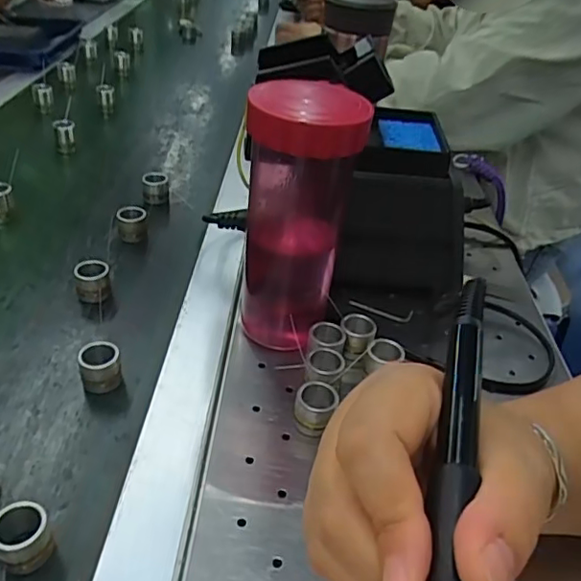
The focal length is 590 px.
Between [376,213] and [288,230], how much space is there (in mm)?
69

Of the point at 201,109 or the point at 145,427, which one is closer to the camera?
the point at 145,427

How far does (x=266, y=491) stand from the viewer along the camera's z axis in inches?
12.66

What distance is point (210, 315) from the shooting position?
44.1cm

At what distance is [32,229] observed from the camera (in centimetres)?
53.8

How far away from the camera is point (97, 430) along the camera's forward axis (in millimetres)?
348

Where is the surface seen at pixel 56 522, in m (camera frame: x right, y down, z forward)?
(-0.117, 0.117, 0.296)

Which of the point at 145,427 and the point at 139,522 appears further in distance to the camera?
the point at 145,427

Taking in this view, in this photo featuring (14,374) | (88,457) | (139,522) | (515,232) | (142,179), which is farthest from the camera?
(515,232)

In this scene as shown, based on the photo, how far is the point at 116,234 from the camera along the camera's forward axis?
513 mm

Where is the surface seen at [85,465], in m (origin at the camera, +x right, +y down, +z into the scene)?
(-0.114, 0.097, 0.328)

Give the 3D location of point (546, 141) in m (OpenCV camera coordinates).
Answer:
(0.373, -0.217, 0.860)

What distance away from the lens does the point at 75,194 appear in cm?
60.7

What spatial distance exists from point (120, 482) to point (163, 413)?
0.050 meters

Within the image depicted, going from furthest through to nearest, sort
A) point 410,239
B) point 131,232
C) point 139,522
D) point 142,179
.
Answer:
point 142,179, point 131,232, point 410,239, point 139,522

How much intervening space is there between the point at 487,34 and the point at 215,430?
0.761m

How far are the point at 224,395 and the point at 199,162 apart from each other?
41.1 cm

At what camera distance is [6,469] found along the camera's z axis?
322 mm

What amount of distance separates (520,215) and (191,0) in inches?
62.29

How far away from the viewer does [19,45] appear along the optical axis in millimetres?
1089

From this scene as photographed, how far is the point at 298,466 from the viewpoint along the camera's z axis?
33.8cm

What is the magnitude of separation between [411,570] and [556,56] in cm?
80.2

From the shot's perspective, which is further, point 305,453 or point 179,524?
point 305,453
